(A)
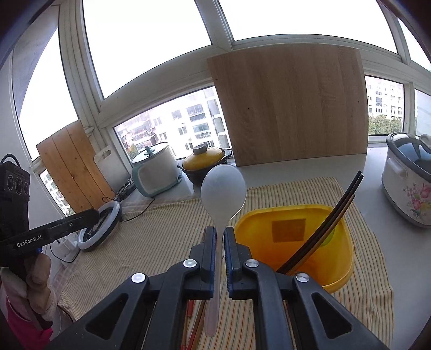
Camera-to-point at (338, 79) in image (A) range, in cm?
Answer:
approx. 34 cm
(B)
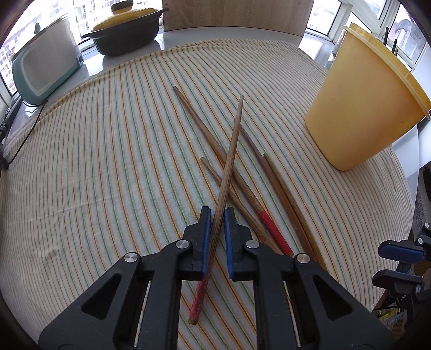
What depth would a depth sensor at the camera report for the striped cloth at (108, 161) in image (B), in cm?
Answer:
approx. 14 cm
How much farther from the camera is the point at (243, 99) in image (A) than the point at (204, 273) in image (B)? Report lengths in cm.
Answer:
41 cm
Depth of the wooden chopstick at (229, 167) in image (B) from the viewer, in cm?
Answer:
approx. 14 cm
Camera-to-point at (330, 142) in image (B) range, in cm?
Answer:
approx. 15 cm
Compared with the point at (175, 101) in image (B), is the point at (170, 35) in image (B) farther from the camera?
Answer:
yes
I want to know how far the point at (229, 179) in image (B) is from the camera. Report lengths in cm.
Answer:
approx. 13 cm
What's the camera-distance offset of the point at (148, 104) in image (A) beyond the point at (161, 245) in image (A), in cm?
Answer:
approx. 19 cm
